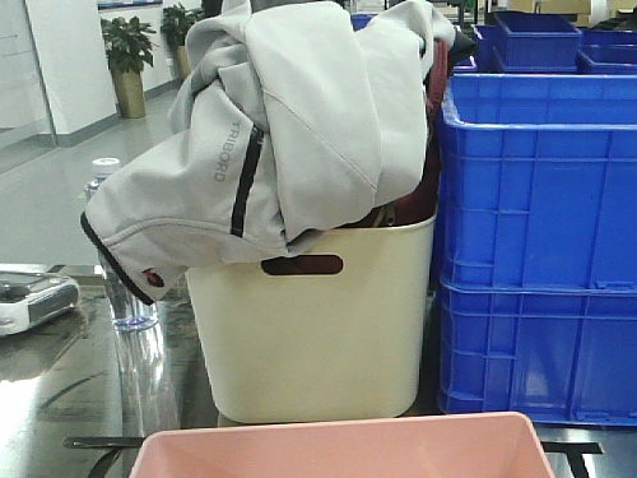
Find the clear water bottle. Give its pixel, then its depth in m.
(134, 314), 0.870 m
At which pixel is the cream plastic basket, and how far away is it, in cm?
(333, 328), 62.6 cm
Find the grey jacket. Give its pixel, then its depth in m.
(288, 124), 0.459 m
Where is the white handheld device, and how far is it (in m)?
(22, 301), 0.831 m
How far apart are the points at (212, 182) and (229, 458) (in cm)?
23.2
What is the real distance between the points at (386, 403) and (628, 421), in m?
0.264
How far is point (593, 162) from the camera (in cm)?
56.5
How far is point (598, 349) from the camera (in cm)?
65.0
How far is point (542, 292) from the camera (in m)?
0.611
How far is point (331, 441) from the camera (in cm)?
53.5
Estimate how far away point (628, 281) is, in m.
0.613
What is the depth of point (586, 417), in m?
0.683
